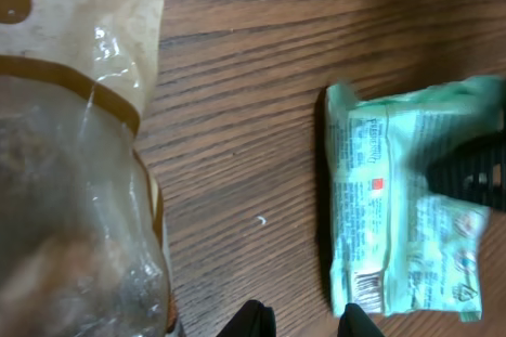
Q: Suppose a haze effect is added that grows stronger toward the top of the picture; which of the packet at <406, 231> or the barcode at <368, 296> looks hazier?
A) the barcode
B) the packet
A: B
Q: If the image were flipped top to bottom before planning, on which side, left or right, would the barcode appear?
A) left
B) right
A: B
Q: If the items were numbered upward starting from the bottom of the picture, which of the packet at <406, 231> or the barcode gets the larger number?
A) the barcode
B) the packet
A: B
